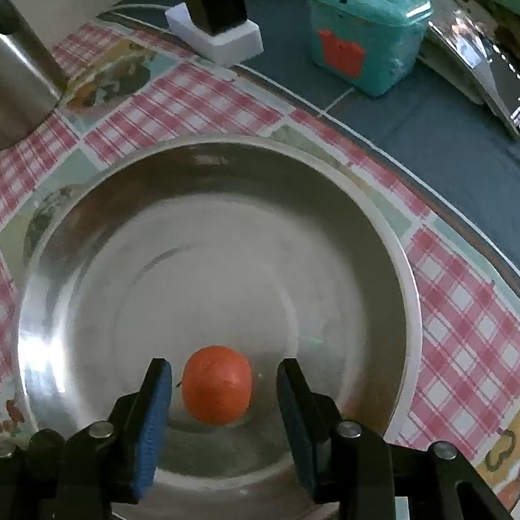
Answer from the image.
Operator: Can you estimate how wide the round tangerine actually is? Tell me briefly.
Robot: I'd estimate 0.03 m.
